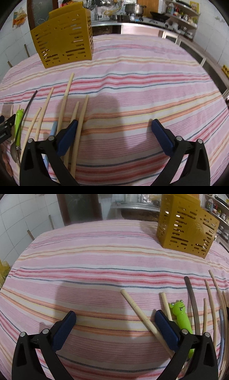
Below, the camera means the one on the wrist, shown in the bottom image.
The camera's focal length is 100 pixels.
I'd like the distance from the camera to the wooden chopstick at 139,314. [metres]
Around 0.105 m.
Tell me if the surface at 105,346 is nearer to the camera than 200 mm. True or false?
true
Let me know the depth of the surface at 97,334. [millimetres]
95 mm from the camera.
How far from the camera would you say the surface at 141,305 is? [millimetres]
The camera is 112 mm from the surface at 141,305.
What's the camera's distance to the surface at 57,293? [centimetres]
Maybe 12.5 cm.
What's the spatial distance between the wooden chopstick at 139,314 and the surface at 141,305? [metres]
0.012 m
